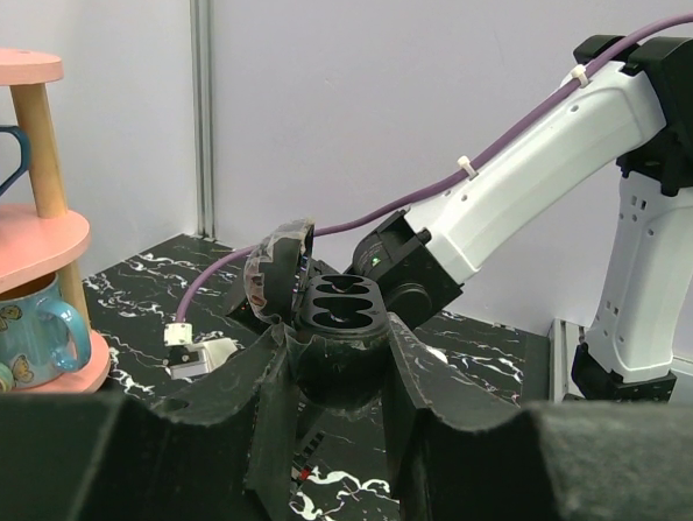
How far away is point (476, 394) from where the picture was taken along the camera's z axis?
0.268 feet

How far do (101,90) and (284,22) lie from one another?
1.051ft

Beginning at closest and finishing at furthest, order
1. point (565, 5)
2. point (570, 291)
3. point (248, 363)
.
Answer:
point (248, 363), point (565, 5), point (570, 291)

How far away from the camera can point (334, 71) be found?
0.780m

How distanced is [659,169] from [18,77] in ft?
1.655

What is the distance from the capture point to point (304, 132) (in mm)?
842

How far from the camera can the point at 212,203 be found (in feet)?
3.221

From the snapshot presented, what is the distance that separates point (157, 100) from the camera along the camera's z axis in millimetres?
805

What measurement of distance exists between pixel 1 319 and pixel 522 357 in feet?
2.177

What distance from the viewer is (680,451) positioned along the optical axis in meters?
0.032

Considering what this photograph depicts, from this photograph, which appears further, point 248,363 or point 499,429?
point 248,363

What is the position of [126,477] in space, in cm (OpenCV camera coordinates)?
(-1.5, 1.5, 3.1)

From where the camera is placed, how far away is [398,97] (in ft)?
2.477

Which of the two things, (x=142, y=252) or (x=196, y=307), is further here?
(x=142, y=252)

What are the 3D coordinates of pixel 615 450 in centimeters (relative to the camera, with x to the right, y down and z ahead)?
(1.9, 1.4, 3.2)

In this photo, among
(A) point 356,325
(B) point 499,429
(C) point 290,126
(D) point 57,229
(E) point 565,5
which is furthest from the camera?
(C) point 290,126

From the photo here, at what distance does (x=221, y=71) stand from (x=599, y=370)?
0.791 metres

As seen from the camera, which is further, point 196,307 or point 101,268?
point 101,268

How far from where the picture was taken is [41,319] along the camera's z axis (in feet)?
1.513

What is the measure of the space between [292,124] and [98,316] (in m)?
0.465

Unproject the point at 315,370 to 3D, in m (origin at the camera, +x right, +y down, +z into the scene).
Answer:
(-0.007, 0.026, 0.108)

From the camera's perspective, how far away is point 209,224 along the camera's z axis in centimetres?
100.0

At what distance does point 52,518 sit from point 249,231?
966 millimetres
